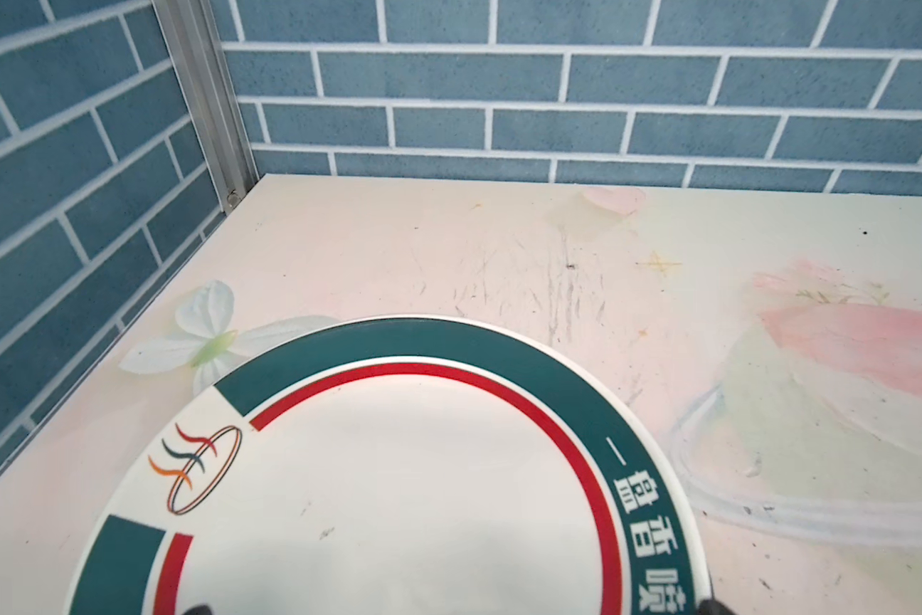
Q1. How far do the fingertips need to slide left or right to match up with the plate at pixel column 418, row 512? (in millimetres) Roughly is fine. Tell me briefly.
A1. Roughly 12 millimeters left.

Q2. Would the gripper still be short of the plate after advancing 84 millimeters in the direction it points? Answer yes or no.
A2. no

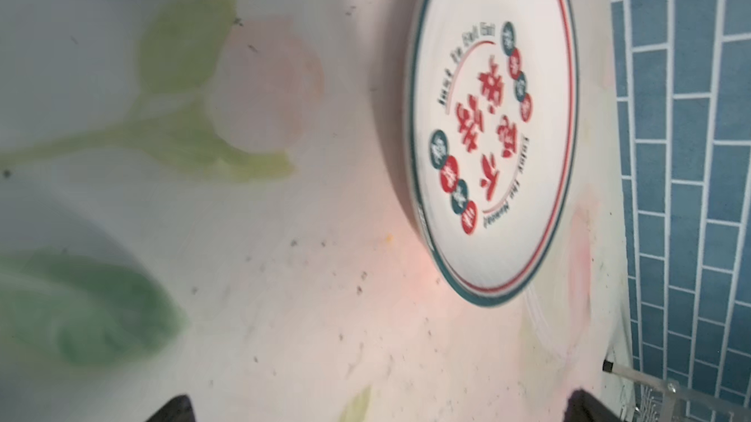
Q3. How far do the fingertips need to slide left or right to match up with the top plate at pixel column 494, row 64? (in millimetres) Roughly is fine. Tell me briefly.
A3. Roughly 71 millimeters right.

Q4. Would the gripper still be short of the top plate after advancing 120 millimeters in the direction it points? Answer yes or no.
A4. yes

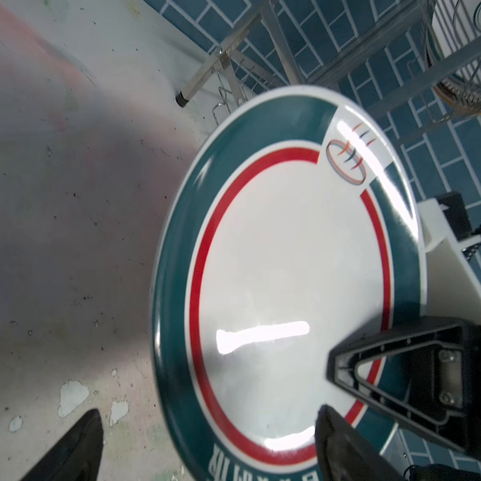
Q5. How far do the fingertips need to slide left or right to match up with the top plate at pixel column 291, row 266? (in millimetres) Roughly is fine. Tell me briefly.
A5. Roughly 43 millimeters right.

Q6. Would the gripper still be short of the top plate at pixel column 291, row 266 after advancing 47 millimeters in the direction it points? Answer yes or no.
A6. yes

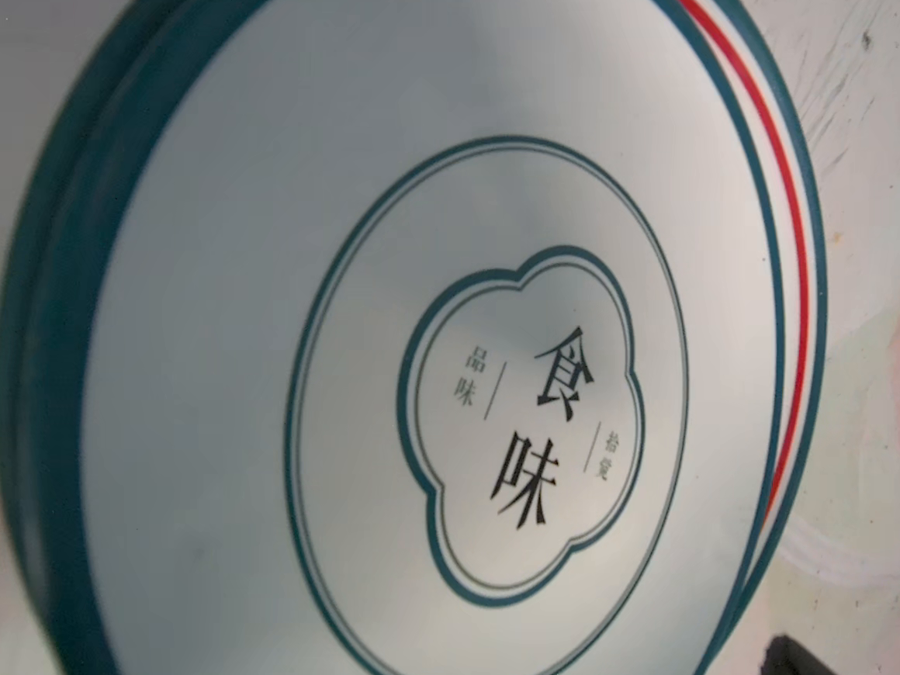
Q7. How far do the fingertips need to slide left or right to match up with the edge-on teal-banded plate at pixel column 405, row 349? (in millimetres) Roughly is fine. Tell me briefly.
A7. Roughly 23 millimeters left.

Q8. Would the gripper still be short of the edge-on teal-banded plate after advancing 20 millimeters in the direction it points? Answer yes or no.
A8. yes

